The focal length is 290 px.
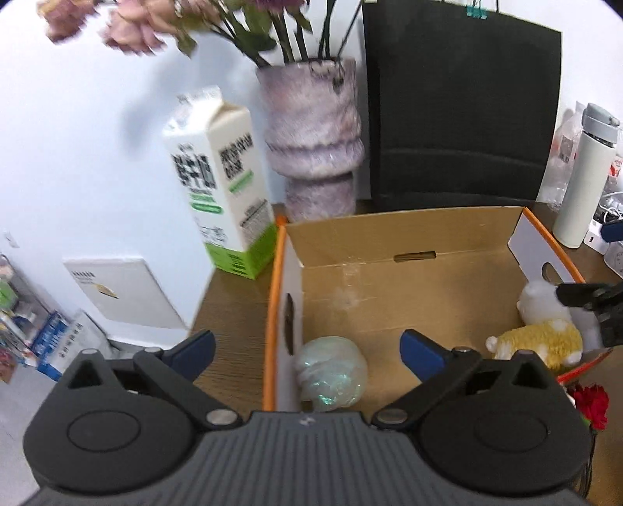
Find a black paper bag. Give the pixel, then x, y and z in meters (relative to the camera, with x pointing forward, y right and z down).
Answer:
(460, 105), at (0.279, 0.182, -0.185)

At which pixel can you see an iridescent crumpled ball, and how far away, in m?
[331, 374], 0.215 m

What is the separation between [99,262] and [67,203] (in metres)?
0.210

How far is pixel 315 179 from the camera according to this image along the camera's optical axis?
1.157 ft

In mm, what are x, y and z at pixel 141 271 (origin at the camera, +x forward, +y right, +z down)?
(710, -462, 33)

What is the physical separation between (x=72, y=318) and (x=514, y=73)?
1.690 meters

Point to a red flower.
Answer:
(592,405)

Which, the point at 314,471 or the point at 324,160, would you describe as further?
the point at 324,160

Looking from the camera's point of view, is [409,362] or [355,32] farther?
[355,32]

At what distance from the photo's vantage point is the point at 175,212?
56.9 cm

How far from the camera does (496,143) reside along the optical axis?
29.7cm

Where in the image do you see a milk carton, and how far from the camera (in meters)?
(222,183), 0.274 meters

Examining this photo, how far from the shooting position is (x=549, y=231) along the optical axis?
1.203 feet

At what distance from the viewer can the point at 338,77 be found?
272 mm

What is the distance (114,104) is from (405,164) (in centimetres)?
52.4

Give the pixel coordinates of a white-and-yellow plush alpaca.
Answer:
(541, 335)

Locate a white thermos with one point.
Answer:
(588, 175)

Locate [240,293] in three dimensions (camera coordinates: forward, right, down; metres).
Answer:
(0.351, -0.084, 0.042)

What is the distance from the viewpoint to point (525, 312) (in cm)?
24.2

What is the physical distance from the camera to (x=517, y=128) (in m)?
0.273

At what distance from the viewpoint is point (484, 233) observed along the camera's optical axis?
33.4cm

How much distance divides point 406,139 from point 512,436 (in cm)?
34.0

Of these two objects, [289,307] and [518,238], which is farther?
[518,238]
